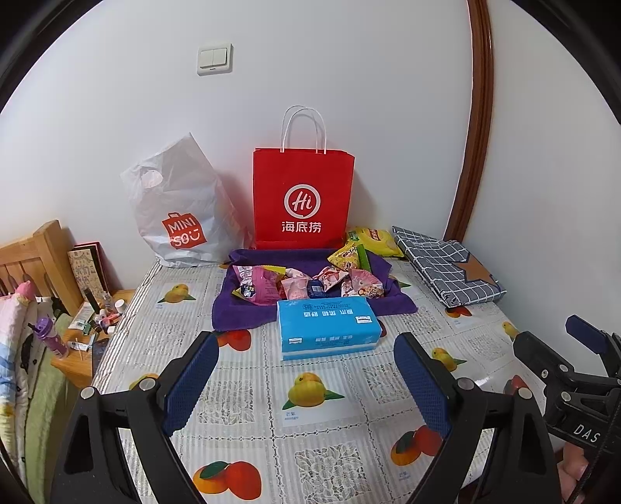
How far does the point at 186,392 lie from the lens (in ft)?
0.24

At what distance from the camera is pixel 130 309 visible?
40.4 centimetres

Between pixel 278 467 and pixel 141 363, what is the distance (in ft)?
0.89

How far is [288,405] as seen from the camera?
0.28 meters

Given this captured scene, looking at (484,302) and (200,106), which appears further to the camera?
(484,302)

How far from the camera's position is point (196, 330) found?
1.267ft

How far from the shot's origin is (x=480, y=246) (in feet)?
2.13

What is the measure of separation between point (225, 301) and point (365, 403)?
11.21 inches

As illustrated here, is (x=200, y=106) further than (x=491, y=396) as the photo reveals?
Yes

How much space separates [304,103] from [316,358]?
574 mm

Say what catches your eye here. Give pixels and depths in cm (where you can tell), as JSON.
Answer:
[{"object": "folded checked cloth", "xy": [446, 268], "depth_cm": 59.4}, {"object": "white Miniso plastic bag", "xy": [181, 209], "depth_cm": 44.8}, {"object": "fruit-print cover", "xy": [311, 392], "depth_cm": 30.6}, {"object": "cluttered wooden nightstand", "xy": [84, 337]}, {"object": "blue tissue pack", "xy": [328, 328], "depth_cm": 34.3}, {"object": "yellow chip bag", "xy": [375, 240], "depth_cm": 65.4}]

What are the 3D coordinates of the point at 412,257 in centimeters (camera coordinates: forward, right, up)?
(58.2, 27.8, 3.3)

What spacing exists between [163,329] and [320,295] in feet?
1.03

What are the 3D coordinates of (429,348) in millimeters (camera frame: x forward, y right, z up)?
(378, 224, -144)

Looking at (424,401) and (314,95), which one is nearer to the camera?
(424,401)

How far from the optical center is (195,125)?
476 millimetres

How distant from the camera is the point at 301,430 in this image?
25.1 centimetres

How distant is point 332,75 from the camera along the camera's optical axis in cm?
45.2
